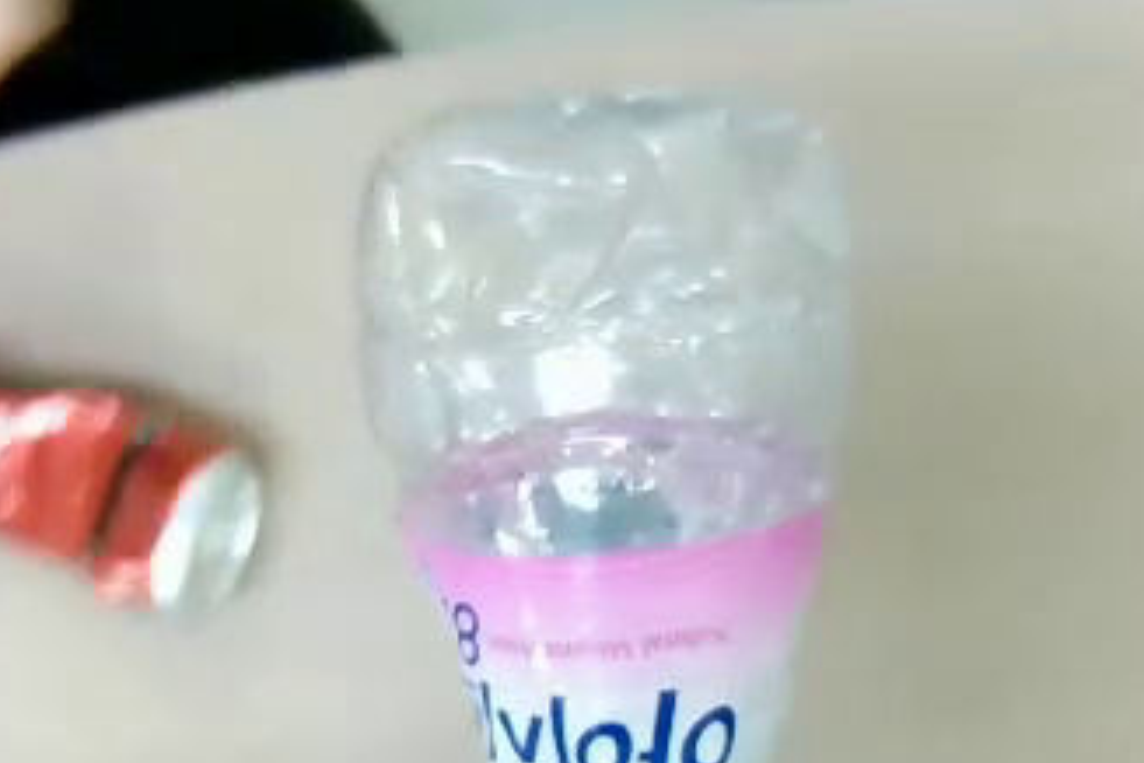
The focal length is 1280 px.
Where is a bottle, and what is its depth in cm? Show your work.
Location: (606, 285)
Edge pixels: (404, 488), (827, 488)
Size in pixels = 827 - 404 = 423 px
Actual size ≈ 3.6 cm
Distance from the camera = focal length × actual size / size in pixels = 1280 × 3.6 / 423 = 10.9 cm
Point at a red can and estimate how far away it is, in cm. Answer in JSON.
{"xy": [85, 477], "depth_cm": 33.6}
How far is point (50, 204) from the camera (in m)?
0.370
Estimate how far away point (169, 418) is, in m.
0.373
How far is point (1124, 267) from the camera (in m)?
0.334
